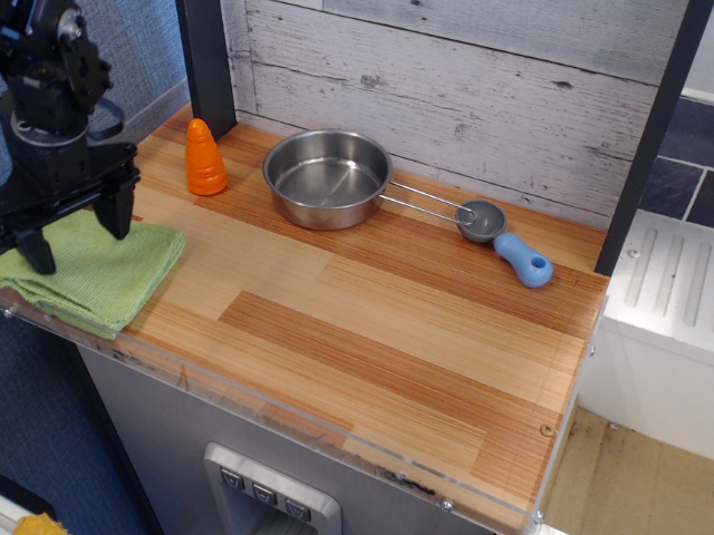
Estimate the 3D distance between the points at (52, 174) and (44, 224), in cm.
4.4
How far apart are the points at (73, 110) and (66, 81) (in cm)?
2.0
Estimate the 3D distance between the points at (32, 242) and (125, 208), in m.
0.066
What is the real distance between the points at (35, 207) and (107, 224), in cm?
6.4
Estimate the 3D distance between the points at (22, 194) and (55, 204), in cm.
2.5
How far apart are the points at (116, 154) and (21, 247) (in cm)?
8.2
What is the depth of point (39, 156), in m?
0.384
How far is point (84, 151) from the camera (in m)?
0.401
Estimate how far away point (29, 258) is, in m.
0.419
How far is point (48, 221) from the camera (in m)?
0.424
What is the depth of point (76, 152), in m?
0.397
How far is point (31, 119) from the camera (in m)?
0.371
